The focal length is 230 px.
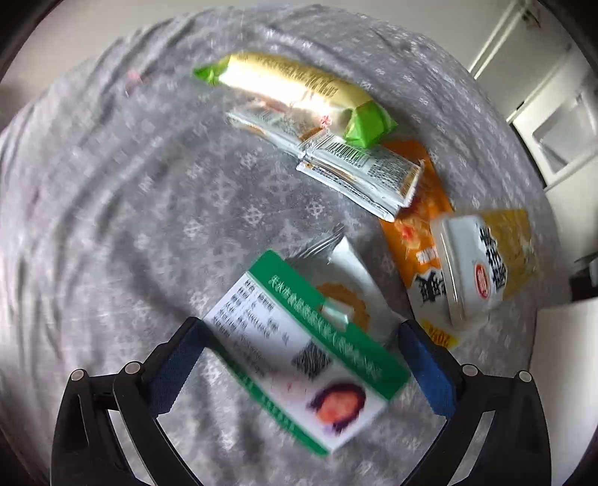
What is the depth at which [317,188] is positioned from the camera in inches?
4.64

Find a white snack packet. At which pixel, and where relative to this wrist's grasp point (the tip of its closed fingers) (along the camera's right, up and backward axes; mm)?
(351,277), offset (24, 25, 23)

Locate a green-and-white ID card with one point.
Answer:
[303,351]

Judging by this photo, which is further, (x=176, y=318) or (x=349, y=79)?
(x=349, y=79)

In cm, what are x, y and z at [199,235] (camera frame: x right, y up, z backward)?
(-5.0, 0.8, -10.8)

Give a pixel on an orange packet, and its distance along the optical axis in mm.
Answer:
(415, 224), 116 mm

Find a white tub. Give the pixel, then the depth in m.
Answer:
(471, 261), 0.112 m

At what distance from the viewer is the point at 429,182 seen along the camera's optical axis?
127mm

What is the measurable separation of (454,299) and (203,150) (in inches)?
6.77

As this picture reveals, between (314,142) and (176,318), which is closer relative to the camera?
(176,318)

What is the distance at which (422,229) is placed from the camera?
0.116 meters

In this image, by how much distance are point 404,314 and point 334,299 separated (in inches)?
1.58

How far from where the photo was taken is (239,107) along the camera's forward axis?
0.128m

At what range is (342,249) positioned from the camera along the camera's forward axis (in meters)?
0.110

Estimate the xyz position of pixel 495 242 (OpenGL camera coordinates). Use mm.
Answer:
(141, 7, -121)

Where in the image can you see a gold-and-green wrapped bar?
[295, 85]

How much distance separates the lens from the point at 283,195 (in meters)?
0.117

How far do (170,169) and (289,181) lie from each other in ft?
0.242

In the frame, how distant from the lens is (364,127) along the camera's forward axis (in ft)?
0.347

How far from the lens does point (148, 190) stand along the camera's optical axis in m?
0.113

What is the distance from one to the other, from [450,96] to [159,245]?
32.4 cm

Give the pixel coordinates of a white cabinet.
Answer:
(553,123)

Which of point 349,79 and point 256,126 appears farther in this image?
point 349,79
